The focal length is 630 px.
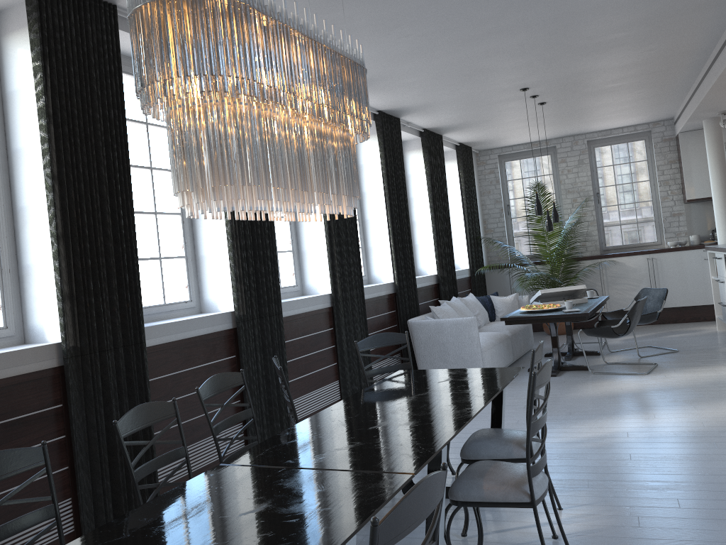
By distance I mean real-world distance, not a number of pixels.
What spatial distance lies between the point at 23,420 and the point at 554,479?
3.10m

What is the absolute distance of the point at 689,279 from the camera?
387 inches

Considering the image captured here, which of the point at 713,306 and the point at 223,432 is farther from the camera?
the point at 713,306

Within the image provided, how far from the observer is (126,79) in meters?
4.68

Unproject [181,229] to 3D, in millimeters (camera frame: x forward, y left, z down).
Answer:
(5011, 1451, -141)

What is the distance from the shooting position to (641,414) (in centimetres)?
515

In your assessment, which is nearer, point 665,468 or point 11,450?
point 11,450

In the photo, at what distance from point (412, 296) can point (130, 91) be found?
14.4 feet

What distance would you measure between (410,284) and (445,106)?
226 cm

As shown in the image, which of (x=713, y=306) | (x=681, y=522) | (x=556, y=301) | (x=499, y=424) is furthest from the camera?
(x=713, y=306)

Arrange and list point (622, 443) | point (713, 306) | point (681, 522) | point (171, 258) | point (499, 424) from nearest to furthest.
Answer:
point (681, 522), point (499, 424), point (622, 443), point (171, 258), point (713, 306)

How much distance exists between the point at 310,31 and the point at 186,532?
1.80 m

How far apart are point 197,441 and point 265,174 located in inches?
115

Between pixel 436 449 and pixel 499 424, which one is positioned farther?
pixel 499 424

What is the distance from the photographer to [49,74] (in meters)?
3.61

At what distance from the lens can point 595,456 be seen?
426cm

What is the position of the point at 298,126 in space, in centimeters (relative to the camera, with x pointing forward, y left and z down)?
(236, 24, -45)

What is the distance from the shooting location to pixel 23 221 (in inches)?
146

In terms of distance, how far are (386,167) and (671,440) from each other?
442cm

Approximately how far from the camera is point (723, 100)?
7.78m

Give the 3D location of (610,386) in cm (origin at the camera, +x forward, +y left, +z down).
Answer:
(623, -245, 138)

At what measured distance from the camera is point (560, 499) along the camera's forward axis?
11.8 ft

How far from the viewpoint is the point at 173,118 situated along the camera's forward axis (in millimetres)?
2033
